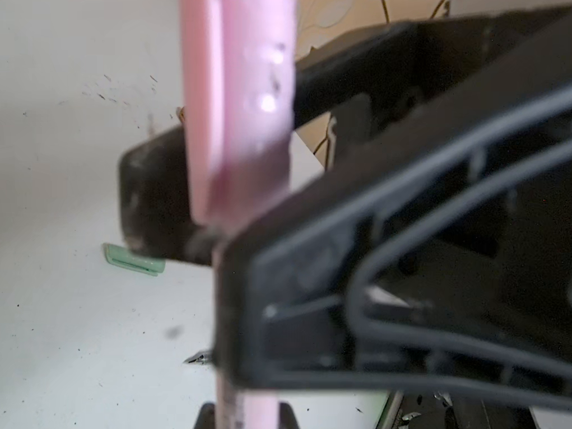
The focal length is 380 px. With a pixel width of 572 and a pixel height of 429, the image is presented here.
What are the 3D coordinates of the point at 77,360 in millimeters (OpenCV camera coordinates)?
(-166, 108, 280)

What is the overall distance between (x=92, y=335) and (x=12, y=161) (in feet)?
0.570

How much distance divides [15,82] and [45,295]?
0.764 feet

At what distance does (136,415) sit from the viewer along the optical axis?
28.8 centimetres

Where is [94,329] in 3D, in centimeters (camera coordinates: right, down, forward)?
(-16.1, 9.0, 30.0)

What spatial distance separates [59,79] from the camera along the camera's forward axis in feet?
1.350

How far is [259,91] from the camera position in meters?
0.050

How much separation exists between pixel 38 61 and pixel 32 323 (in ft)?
0.972

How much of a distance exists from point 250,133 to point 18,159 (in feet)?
1.244

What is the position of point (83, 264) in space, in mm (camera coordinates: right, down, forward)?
(-184, 42, 322)

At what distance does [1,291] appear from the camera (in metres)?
0.270

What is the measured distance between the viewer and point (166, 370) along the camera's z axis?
32.1 centimetres

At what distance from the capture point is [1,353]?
251mm

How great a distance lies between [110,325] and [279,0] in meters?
0.324

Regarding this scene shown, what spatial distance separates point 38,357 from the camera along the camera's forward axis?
10.44 inches

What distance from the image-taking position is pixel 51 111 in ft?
1.257

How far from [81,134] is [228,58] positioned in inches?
16.20

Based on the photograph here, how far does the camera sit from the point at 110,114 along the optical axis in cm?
43.2
